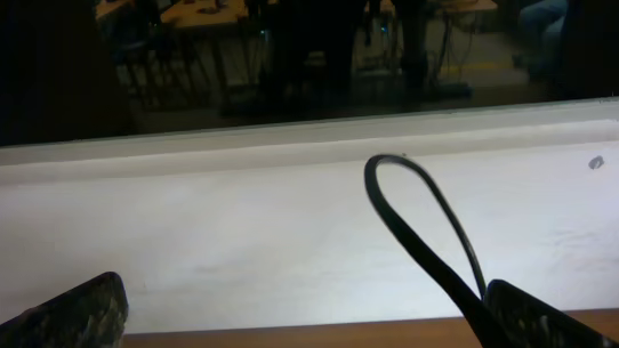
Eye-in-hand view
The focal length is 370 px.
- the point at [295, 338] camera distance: 65.6 centimetres
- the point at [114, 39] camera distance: 43.5 centimetres
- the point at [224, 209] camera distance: 49.0 centimetres
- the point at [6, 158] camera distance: 47.4 centimetres
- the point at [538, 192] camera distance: 47.6 centimetres
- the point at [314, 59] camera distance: 44.7 centimetres
